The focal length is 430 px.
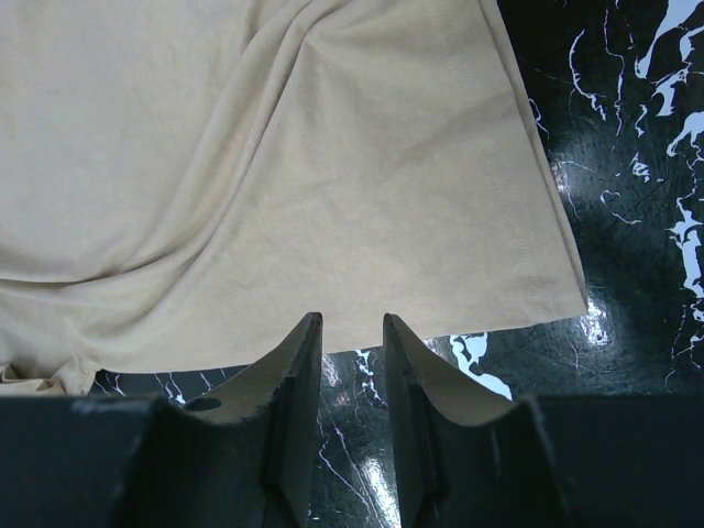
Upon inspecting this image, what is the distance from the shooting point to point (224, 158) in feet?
0.902

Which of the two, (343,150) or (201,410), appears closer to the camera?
(201,410)

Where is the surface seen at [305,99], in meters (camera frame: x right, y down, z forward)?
(-0.029, -0.096, 0.244)

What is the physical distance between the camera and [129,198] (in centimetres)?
31.7

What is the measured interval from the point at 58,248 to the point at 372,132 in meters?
0.296

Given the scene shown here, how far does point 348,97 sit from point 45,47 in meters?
0.230

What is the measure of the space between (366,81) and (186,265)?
187mm

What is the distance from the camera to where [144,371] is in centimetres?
37.9

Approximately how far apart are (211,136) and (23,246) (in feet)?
0.788

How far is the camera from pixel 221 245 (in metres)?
0.300

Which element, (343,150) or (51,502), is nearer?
(51,502)

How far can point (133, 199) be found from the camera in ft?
1.036

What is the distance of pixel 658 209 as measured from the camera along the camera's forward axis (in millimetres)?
202

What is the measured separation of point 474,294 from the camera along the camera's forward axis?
24.7 cm

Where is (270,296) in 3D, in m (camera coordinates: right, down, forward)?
(-0.060, 0.019, 0.301)

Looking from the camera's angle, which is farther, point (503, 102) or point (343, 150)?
point (343, 150)

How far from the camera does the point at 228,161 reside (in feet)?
0.902
